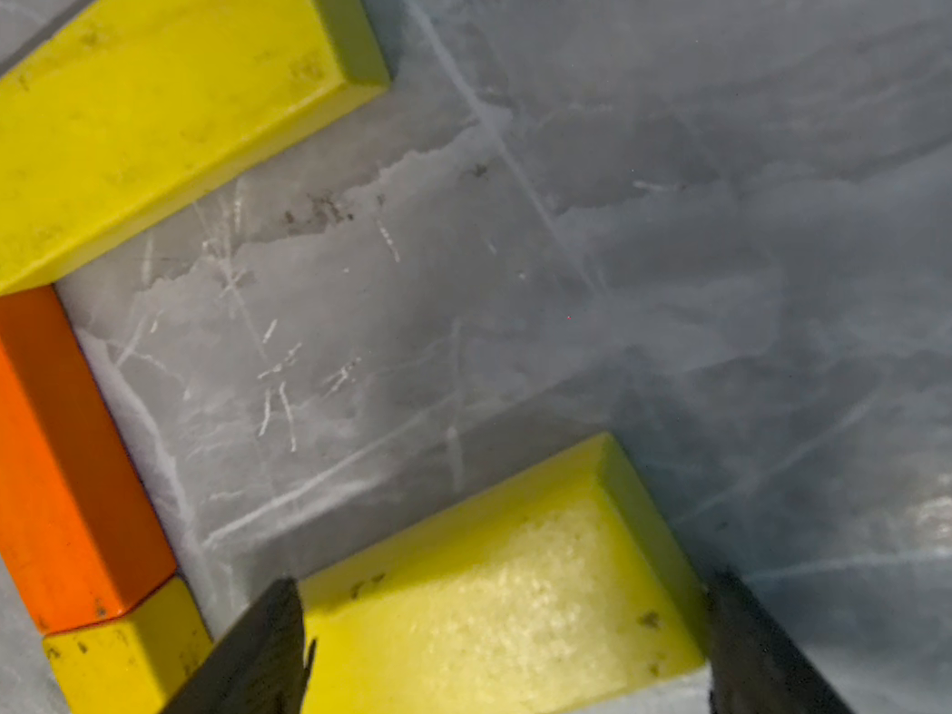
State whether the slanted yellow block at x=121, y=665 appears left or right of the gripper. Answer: Left.
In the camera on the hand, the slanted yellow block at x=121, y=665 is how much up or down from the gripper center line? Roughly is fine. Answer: 0.03 meters down in the tool frame.
